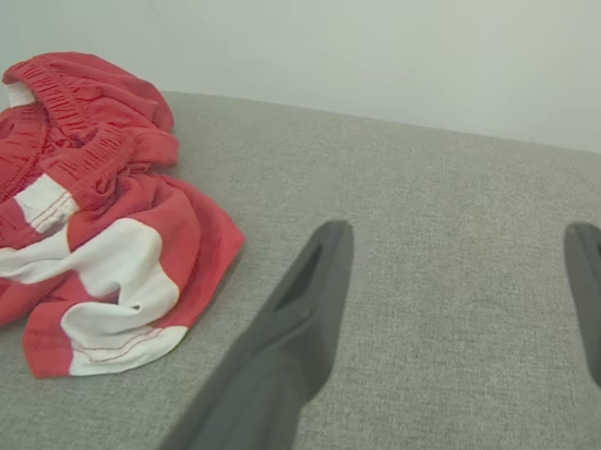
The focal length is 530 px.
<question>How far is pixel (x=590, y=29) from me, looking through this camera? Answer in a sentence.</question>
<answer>The estimated depth of pixel (x=590, y=29) from the camera is 53.6 centimeters.</answer>
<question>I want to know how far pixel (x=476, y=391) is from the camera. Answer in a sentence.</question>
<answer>Pixel (x=476, y=391) is at a depth of 21.6 centimeters.</answer>
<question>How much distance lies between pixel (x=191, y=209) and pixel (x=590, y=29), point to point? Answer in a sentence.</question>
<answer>Measured point to point, pixel (x=191, y=209) and pixel (x=590, y=29) are 50.1 centimeters apart.</answer>
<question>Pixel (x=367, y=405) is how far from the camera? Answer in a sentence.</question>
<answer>The z-distance from the camera to pixel (x=367, y=405) is 21.7 centimeters.</answer>
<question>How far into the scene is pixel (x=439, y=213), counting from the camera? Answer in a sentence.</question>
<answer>The distance between the lens and pixel (x=439, y=213) is 32.4 centimeters.</answer>
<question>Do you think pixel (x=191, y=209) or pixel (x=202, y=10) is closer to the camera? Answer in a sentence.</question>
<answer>Between pixel (x=191, y=209) and pixel (x=202, y=10), the lens is nearest to pixel (x=191, y=209).</answer>
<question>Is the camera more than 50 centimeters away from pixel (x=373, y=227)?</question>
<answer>No.</answer>
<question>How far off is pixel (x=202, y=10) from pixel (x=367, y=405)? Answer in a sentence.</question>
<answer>Taking depth into account, pixel (x=367, y=405) and pixel (x=202, y=10) are 55.6 centimeters apart.</answer>
